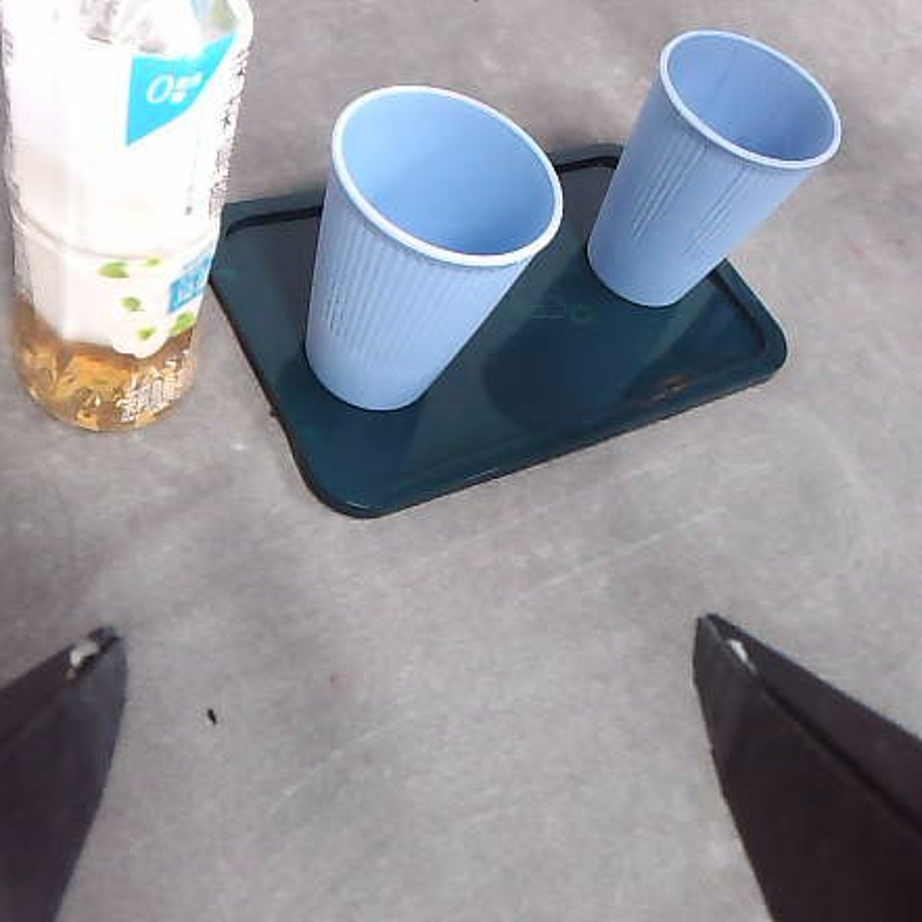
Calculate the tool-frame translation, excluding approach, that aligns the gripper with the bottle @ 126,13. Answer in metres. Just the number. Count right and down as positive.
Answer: -0.069, -0.083
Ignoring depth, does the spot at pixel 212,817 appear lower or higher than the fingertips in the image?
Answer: lower
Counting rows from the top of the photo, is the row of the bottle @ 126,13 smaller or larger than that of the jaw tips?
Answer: smaller
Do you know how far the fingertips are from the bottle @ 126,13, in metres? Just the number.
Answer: 0.178
